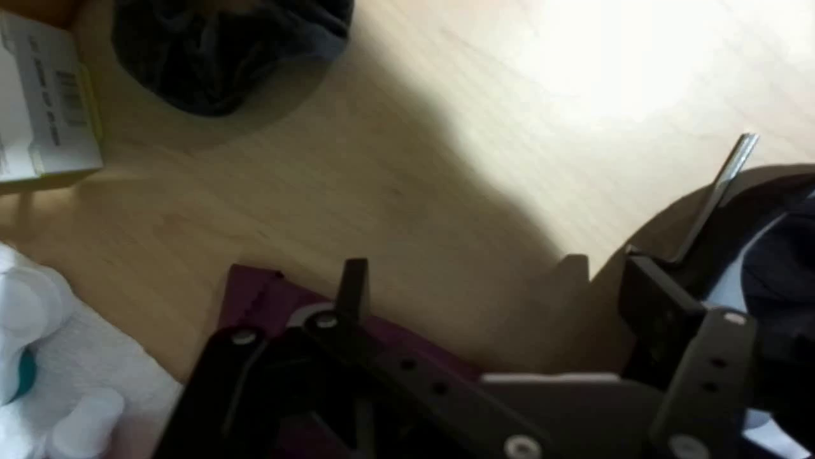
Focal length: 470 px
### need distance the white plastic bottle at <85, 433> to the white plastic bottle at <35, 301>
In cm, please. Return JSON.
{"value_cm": 5.6}

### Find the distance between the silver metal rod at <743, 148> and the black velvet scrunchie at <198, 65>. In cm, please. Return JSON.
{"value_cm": 19.6}

